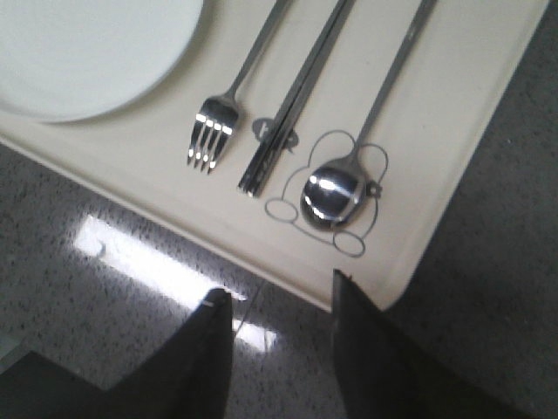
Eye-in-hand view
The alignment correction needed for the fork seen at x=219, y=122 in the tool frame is 0.040 m to the left and 0.022 m up.
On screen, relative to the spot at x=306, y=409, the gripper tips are higher.
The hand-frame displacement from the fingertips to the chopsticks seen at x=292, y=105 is 0.006 m to the right, 0.031 m up and 0.181 m forward.
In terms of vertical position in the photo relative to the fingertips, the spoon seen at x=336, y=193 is further up.
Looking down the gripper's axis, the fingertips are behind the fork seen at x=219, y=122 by 0.169 m.
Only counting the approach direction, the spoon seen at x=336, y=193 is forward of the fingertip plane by 0.145 m.
